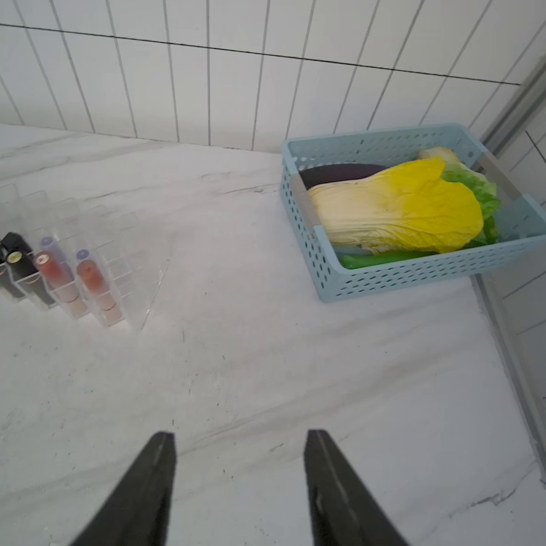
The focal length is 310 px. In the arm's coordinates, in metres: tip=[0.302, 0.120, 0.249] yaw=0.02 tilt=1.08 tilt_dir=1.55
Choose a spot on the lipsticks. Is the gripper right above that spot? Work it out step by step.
Lipsticks: at (18, 265)
Where the gripper would land: (222, 485)
Gap right in the picture ≈ -0.216 m
Gap up in the picture ≈ 0.168 m
Picture right, in the arm's axes = (cos(yaw), sin(yaw)) = (cos(0.02), sin(0.02)) = (1.000, 0.020)
Picture up, in the arm's axes = (-sin(yaw), cos(yaw)) = (-0.020, 1.000)
Move = gap right × picture right + gap up × picture up = -0.216 × (1.000, 0.020) + 0.168 × (-0.020, 1.000) = (-0.219, 0.164) m
Target = tip + move = (0.302, 0.120) + (-0.219, 0.164) = (0.083, 0.284) m
Length of the move = √((-0.219)² + 0.164²) = 0.274 m
Lined up (within 0.02 m)? 0.274 ≥ 0.02, so no
